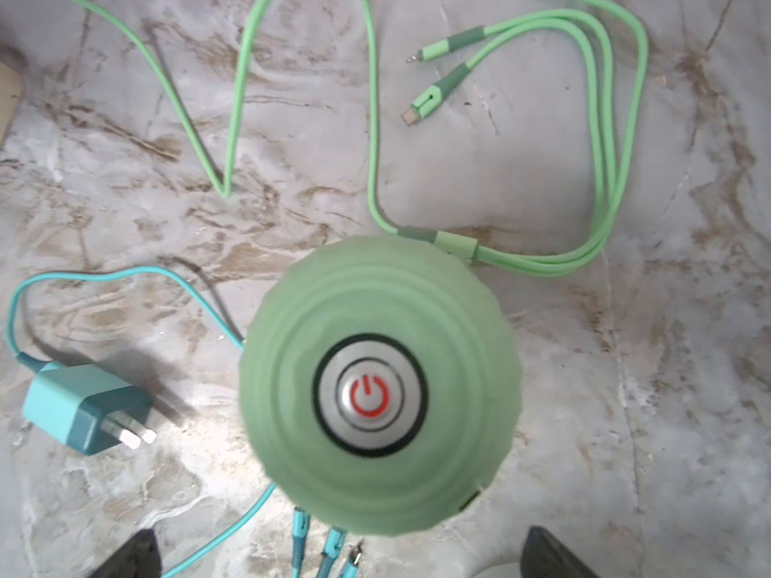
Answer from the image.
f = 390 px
1. A person stands opposite the camera, facing it. Is 'reach left from the teal plug adapter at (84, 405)' the right advice for getting the mint green grinder?
yes
2. If a marble started at the teal plug adapter and rolled straight toward the right edge of the photo, would it cross the photo's centre line?
yes
3. Towing the teal plug adapter and the mint green grinder away from the lens together, is the teal plug adapter the trailing one?
no
4. If this scene were split into depth-ordered layers for compositing, would the layer for the mint green grinder sit below the layer for the teal plug adapter?
no
